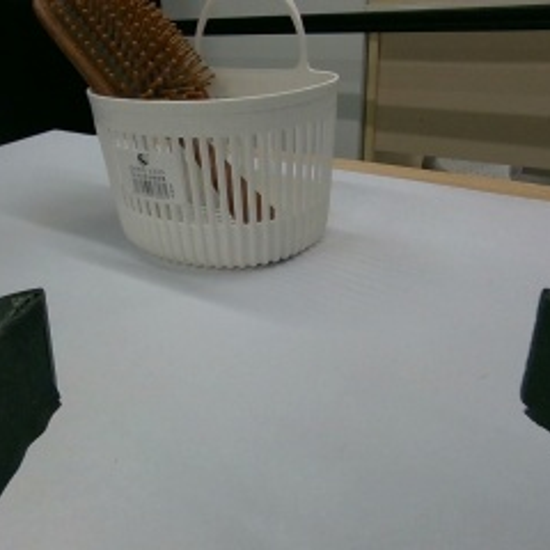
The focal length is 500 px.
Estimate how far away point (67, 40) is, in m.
0.317
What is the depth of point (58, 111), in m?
1.066
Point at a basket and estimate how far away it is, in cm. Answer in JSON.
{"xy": [221, 173], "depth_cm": 27.1}
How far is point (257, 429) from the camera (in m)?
0.193
